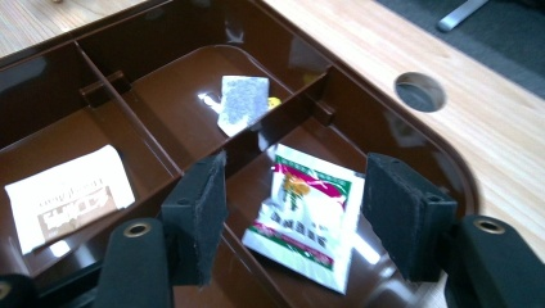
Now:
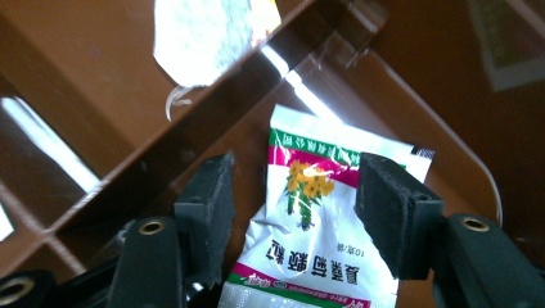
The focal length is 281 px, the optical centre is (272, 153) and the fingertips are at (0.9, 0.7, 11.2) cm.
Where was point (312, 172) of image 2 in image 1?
[298, 180]
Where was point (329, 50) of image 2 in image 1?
[308, 126]
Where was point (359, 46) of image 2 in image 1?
[324, 124]
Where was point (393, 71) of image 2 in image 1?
[344, 136]
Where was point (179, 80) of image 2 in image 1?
[228, 134]
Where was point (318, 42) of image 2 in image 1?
[301, 121]
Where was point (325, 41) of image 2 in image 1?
[306, 121]
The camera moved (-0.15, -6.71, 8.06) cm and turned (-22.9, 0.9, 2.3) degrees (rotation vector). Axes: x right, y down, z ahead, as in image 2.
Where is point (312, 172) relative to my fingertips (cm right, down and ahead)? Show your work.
Same point in image 1: (298, 180)
Lens distortion: small
Corrected for the turn = (298, 180) rotated by (22.9, -0.9, -2.3) degrees = (293, 64)
Parallax in y = 64 − 172 = -108 px
Pixels from centre = 64 − 153 = -89 px
Depth = (focal length × move down − pixels from centre × move ahead) / parallax = (281 × (-6.71) − (-89) × 8.06) / (-108) = (-1885.51 − (-717.34)) / (-108) = -1168.17 / (-108) = 10.8 cm
Right of the camera = (x − centre x) × depth / focal length = (312 − 272) × 10.8 / 281 = 1.5 cm
Down from the camera = (y − centre y) × depth / focal length = (172 − 153) × 10.8 / 281 = 0.7 cm
From the fingertips = (right, down, depth) − fingertips = (1.5, 0.7, 10.8) − (0.9, 0.7, 11.2) = (0.6, 0.0, -0.4) cm
Between the fingers? yes
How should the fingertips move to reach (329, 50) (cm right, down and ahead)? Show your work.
Same point in image 1: (308, 126)
Lens distortion: small
Corrected for the turn = (308, 126) rotated by (22.9, -0.9, -2.3) degrees = (304, 0)
Parallax in y = 0 − 50 = -50 px
Pixels from centre = 0 − 153 = -153 px
Depth = (focal length × move down − pixels from centre × move ahead) / parallax = (281 × (-6.71) − (-153) × 8.06) / (-50) = (-1885.51 − (-1233.18)) / (-50) = -652.33 / (-50) = 13.0 cm
Right of the camera = (x − centre x) × depth / focal length = (329 − 272) × 13.0 / 281 = 2.6 cm
Down from the camera = (y − centre y) × depth / focal length = (50 − 153) × 13.0 / 281 = -4.8 cm
From the fingertips = (right, down, depth) − fingertips = (2.6, -4.8, 13.0) − (0.9, 0.7, 11.2) = (1.7, -5.5, 1.8) cm
Between the fingers? no
